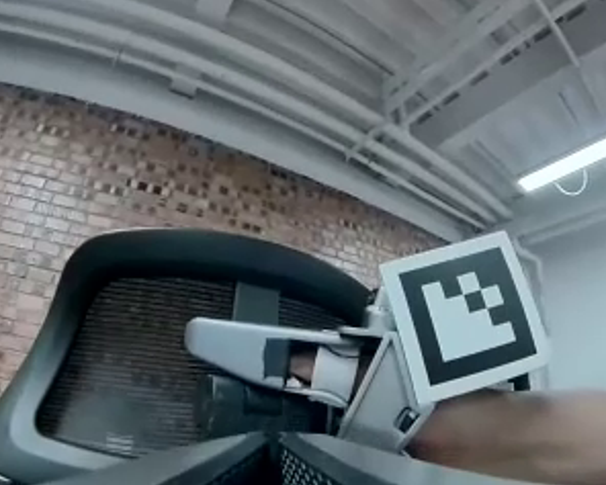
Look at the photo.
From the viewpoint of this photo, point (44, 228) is one hundred nine centimetres away.
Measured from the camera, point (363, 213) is two hundred twenty centimetres away.
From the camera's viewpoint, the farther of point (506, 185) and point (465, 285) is point (506, 185).
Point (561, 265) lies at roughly two hundred fifty-one centimetres from the camera.
